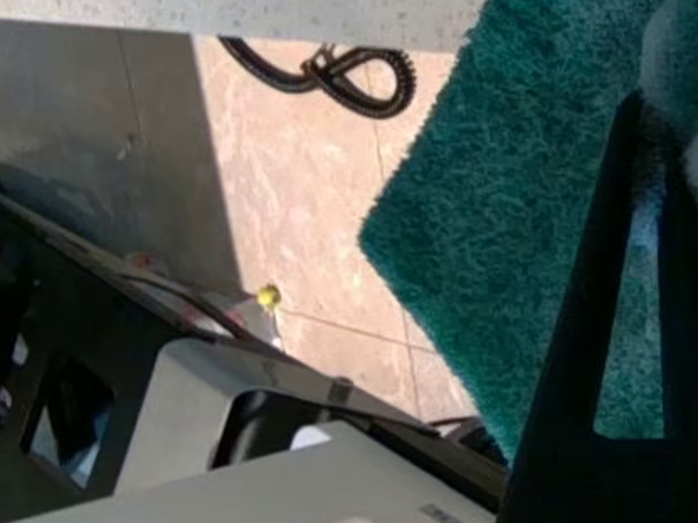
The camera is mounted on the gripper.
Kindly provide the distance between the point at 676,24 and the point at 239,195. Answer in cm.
approx. 180.2 centimeters
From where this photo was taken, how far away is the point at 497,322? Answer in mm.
approx. 144 millimeters
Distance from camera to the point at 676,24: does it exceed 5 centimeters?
yes
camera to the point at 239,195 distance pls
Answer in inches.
approx. 74.7 inches
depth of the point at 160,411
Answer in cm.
approx. 54.5 centimeters
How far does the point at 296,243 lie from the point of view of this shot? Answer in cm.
approx. 183.4 centimeters
